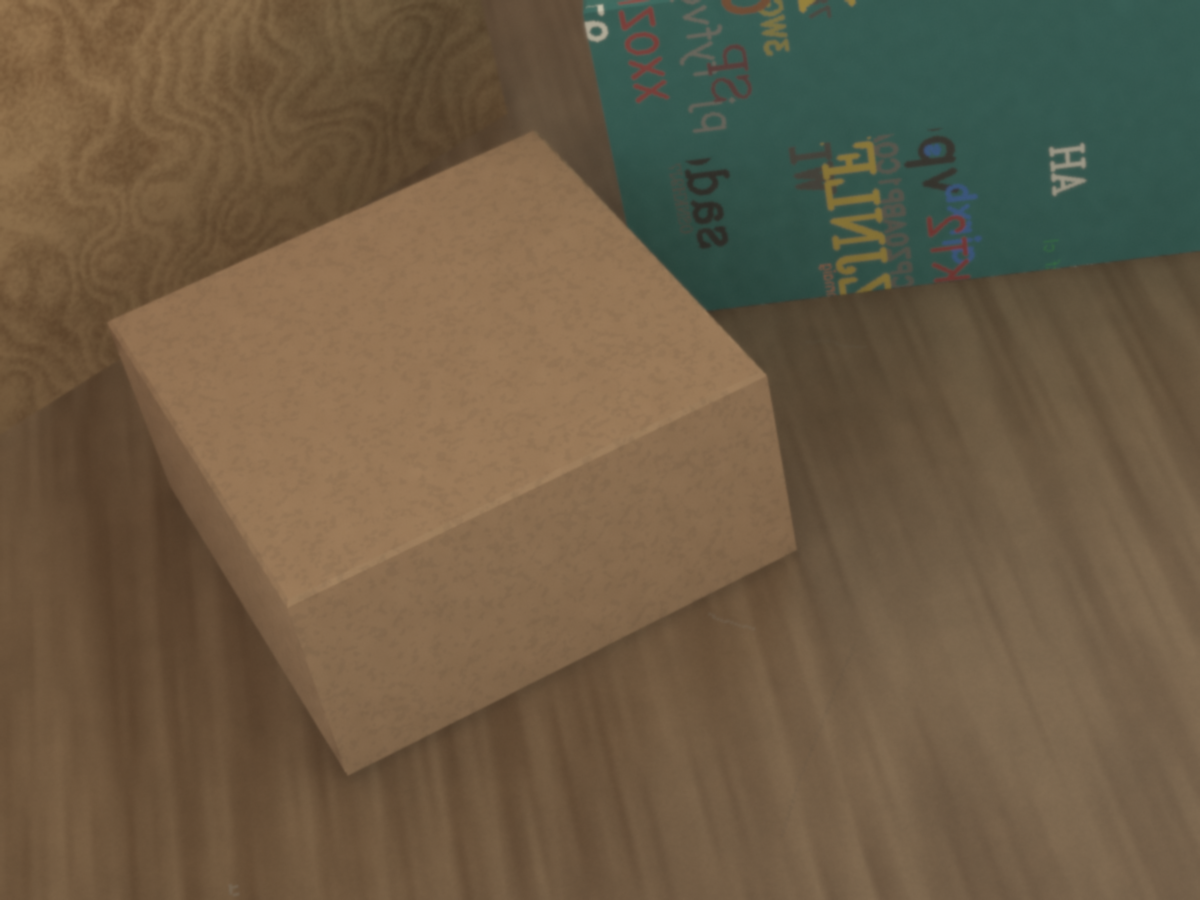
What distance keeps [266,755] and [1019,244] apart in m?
0.177

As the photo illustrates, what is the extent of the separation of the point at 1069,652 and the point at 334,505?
0.417 feet

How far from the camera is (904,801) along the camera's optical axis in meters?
0.441

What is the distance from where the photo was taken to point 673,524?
467 mm

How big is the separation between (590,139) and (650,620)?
0.149 metres

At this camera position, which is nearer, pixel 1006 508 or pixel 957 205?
pixel 1006 508

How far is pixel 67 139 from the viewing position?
1.731 ft

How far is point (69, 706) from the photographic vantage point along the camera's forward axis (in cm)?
48.9

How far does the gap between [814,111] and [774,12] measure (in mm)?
24

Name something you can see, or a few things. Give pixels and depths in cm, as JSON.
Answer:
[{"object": "box", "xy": [457, 443], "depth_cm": 45.7}]

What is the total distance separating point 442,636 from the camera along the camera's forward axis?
0.456 metres

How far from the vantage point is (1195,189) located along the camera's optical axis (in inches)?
20.34

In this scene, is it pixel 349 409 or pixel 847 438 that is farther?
pixel 847 438

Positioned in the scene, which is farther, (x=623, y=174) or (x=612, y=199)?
(x=612, y=199)

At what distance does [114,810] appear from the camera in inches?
18.46

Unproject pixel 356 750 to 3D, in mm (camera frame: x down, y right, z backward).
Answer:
(52, -42, -462)

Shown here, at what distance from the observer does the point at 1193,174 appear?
0.514 metres

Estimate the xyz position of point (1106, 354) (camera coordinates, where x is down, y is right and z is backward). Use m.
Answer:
(-0.018, 0.096, -0.511)
